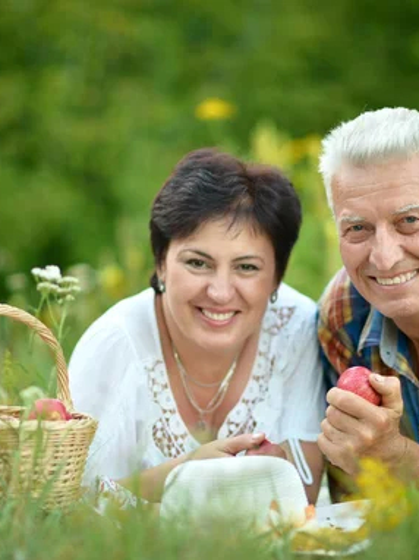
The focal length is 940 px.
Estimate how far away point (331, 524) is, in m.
2.472
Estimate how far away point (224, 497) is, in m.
2.381
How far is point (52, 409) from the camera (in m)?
2.491
